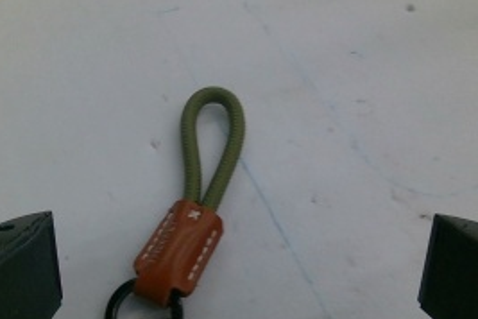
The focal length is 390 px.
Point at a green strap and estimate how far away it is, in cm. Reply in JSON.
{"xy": [212, 95], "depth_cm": 18.5}
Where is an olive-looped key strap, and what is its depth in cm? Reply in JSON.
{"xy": [176, 255], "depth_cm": 13.8}
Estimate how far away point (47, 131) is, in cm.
17.9
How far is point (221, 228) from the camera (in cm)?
14.8
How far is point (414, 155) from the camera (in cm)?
18.0
